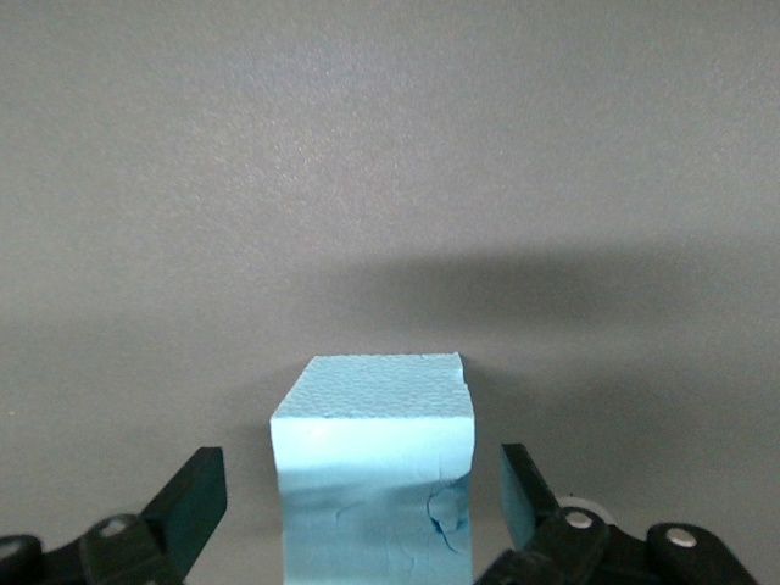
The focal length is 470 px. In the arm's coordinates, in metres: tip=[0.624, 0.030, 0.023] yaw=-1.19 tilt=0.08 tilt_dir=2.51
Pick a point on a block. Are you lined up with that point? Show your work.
Block: at (372, 432)
Spot straight below the gripper: (364, 476)
Offset right in the picture: about 0.008 m
Offset up in the picture: about 0.032 m
Picture right, in the arm's axes = (cos(yaw), sin(yaw)) = (cos(-1.19), sin(-1.19)) = (0.372, -0.928)
Picture up, in the arm's axes = (-sin(yaw), cos(yaw)) = (0.928, 0.372)
Move = offset right * picture right + offset up * picture up = 0.008 * (0.372, -0.928) + 0.032 * (0.928, 0.372) = (0.033, 0.004) m
Goal = tip + move = (0.624, 0.030) + (0.033, 0.004) = (0.657, 0.034) m
Distance to move = sqrt(0.033^2 + 0.004^2) = 0.033 m
Lined up (within 0.02 m)? 0.033 >= 0.02, so no
